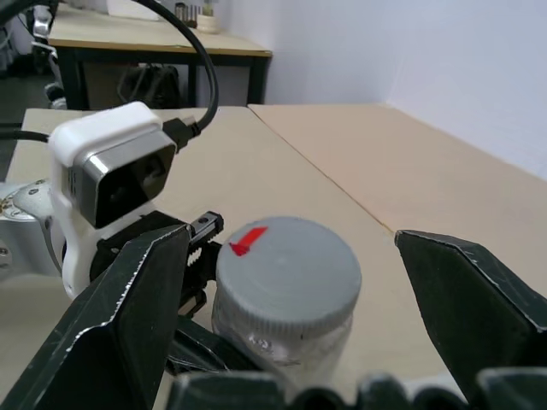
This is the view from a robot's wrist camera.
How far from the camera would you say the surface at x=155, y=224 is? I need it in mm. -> 179 millimetres
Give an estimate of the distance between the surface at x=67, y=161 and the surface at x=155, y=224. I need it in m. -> 0.061 metres
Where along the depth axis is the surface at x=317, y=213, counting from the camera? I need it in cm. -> 41.6 centimetres
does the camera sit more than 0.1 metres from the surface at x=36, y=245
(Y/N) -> Y
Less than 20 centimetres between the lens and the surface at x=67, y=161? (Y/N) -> Y
